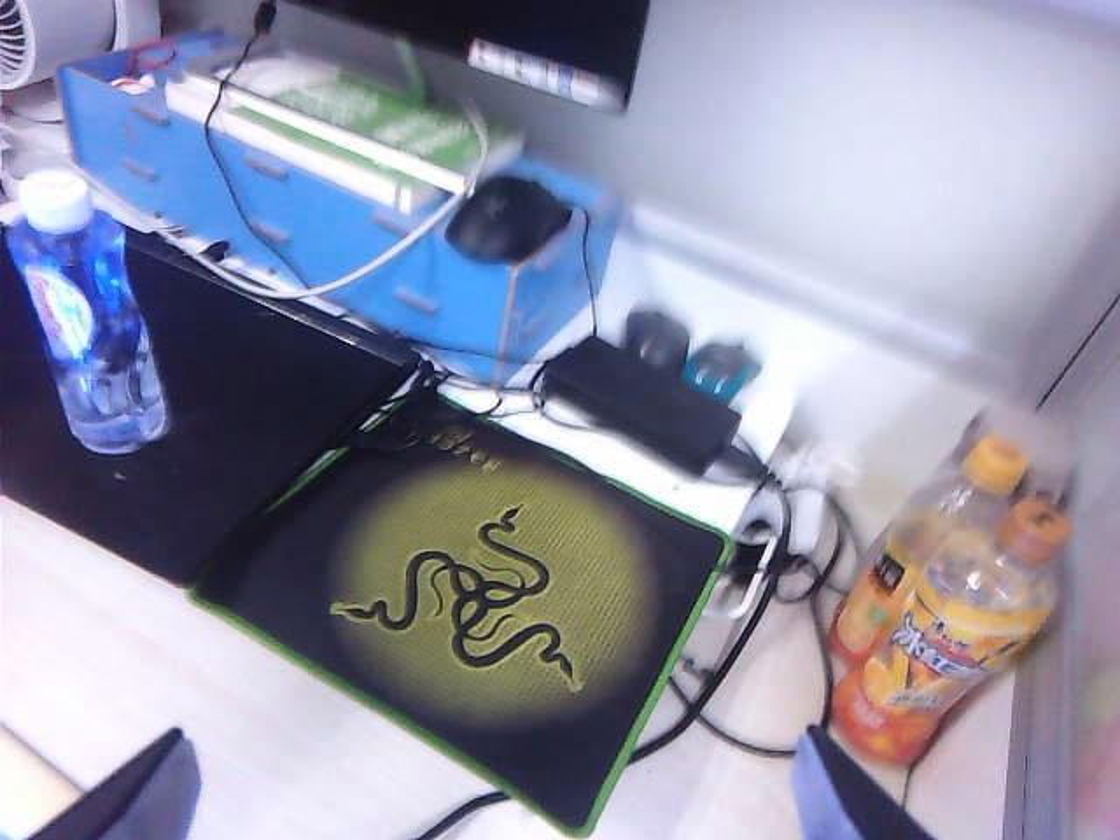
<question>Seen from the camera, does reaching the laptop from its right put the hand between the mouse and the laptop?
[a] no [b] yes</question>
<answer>[b] yes</answer>
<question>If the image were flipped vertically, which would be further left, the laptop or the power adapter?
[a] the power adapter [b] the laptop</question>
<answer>[b] the laptop</answer>
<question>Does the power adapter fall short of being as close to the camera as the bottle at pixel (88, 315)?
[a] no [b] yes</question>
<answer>[b] yes</answer>
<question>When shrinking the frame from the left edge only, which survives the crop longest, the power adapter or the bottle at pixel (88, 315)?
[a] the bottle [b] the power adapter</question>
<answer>[b] the power adapter</answer>
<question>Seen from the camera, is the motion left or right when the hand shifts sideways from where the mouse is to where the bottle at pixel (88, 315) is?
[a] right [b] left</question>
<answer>[b] left</answer>
